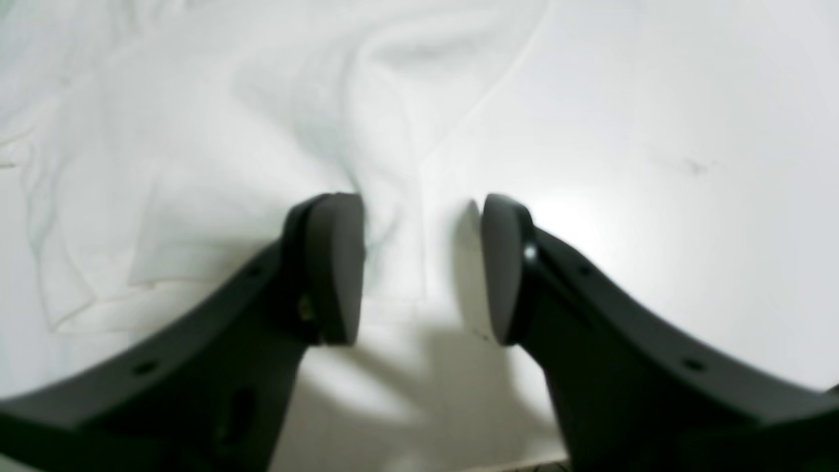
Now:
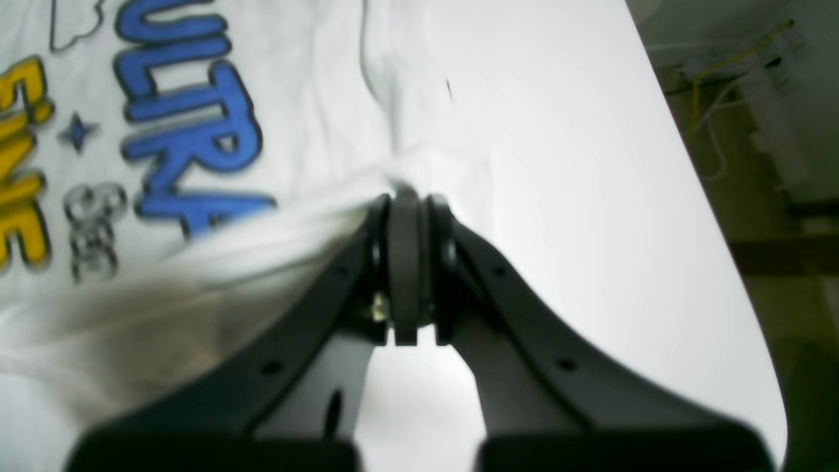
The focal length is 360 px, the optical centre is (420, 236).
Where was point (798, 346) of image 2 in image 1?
out of view
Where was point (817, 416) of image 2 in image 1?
out of view
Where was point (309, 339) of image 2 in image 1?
on the gripper
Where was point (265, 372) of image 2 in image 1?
on the gripper
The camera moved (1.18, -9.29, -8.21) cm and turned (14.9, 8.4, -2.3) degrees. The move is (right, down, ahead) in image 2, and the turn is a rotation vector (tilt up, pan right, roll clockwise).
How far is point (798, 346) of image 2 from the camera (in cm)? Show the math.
Match in image 1: out of view, so can't triangulate
Depth by eye ≈ 102.4 cm
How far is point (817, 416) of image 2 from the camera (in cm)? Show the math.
Match in image 1: out of view, so can't triangulate
Depth by eye ≈ 97.8 cm
